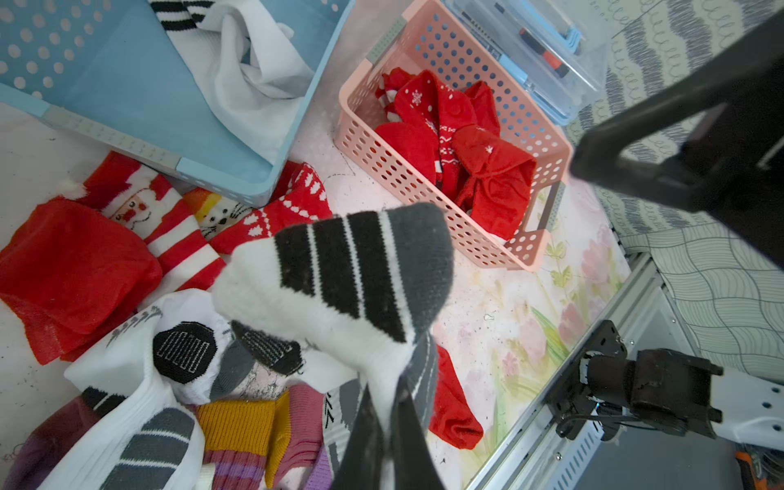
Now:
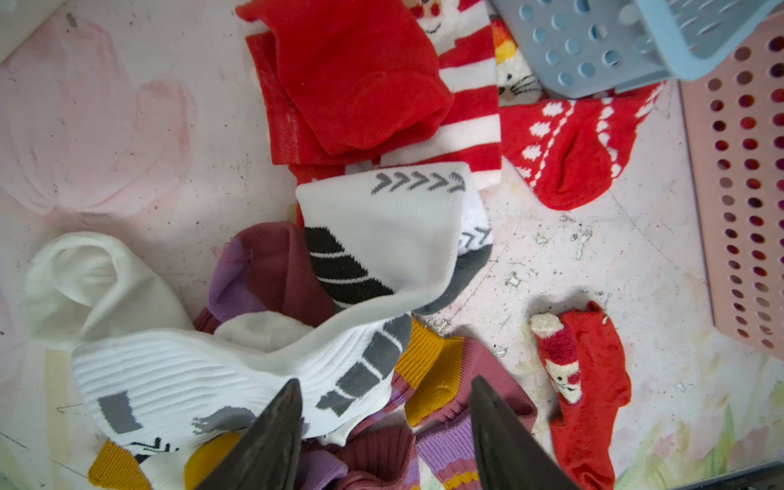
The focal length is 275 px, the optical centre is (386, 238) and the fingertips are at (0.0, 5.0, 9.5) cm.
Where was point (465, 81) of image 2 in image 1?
[174, 239]
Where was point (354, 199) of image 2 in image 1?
[98, 357]
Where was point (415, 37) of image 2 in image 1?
[120, 236]
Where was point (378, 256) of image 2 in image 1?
[129, 383]
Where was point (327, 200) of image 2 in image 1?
[84, 368]
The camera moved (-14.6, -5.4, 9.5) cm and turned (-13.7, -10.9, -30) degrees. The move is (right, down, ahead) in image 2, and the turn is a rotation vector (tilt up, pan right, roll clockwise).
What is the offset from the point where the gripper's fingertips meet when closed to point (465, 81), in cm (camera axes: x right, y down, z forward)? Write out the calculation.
Match in image 1: (174, 239)
Lens distortion: small
With the camera's turn undone = (174, 239) rotated by (13.7, 10.9, 30) degrees = (276, 88)
Parallax in x = 276 − 465 = -189 px
Pixels from centre = 276 − 386 = -110 px
Depth = (focal length × move right − pixels from centre × move ahead) ÷ parallax = (275 × (-14.6) − (-110) × 9.5) ÷ (-189) = (-4015 − (-1045)) ÷ (-189) = -2970 ÷ (-189) = 15.7 cm
Right of the camera ≈ 4.5 cm
Down from the camera ≈ -8.3 cm
From the fingertips = (right, down, depth) − fingertips = (4.5, -8.3, 15.7) − (0.0, 5.0, 9.5) = (4.5, -13.3, 6.2) cm
Between the fingers? no
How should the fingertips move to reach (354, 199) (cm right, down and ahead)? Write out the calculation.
Match in image 1: (98, 357)
Lens distortion: small
With the camera's turn undone = (98, 357) rotated by (13.7, 10.9, 30) degrees = (190, 157)
Parallax in x = 190 − 354 = -164 px
Pixels from centre = 190 − 386 = -196 px
Depth = (focal length × move right − pixels from centre × move ahead) ÷ parallax = (275 × (-14.6) − (-196) × 9.5) ÷ (-164) = (-4015 − (-1862)) ÷ (-164) = -2153 ÷ (-164) = 13.1 cm
Right of the camera = (x − centre x) × depth ÷ focal length = (354 − 386) × 13.1 ÷ 275 = -1.5 cm
Down from the camera = (y − centre y) × depth ÷ focal length = (199 − 238) × 13.1 ÷ 275 = -1.9 cm
From the fingertips = (right, down, depth) − fingertips = (-1.5, -1.9, 13.1) − (0.0, 5.0, 9.5) = (-1.5, -6.9, 3.6) cm
Between the fingers? no
